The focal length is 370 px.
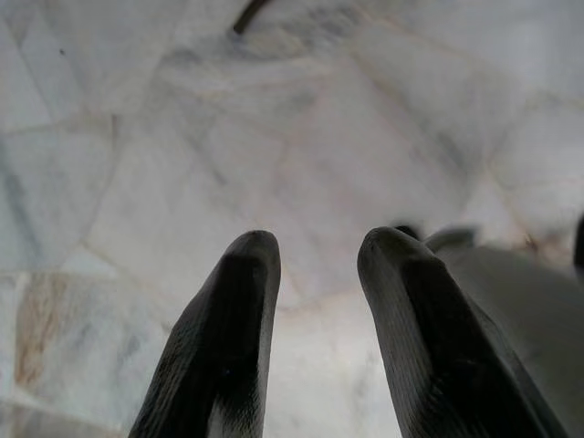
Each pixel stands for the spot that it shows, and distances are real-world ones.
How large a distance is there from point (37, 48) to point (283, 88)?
0.591m

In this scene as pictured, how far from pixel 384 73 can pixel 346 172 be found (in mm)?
179

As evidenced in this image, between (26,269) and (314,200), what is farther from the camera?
(26,269)

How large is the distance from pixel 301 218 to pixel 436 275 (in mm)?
606

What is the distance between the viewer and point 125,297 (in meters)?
0.774

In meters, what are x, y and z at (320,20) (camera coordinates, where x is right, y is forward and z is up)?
(0.047, 0.656, 0.355)

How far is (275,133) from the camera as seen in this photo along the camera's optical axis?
0.683 metres

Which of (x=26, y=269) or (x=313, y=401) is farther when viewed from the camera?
(x=26, y=269)

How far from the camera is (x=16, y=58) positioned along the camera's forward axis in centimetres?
83.4

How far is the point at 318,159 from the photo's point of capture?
0.665 m

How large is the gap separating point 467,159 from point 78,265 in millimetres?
807

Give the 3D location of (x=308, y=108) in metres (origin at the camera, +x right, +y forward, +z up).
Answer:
(0.026, 0.667, 0.201)

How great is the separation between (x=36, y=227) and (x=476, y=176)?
0.912 meters

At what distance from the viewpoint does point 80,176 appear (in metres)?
0.803

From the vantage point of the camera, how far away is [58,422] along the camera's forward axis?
836 millimetres

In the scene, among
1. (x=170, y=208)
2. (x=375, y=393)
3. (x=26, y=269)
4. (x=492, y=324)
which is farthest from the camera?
(x=26, y=269)

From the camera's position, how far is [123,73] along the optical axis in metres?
0.785

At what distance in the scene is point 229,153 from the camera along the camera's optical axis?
0.705m

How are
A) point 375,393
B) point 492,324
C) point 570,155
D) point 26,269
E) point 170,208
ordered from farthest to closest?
point 26,269 → point 170,208 → point 375,393 → point 570,155 → point 492,324

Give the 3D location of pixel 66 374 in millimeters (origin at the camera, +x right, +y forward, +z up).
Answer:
(-510, 823, -347)

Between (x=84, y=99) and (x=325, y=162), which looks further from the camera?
(x=84, y=99)

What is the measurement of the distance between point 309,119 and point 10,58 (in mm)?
718

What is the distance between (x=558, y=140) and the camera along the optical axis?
574 millimetres
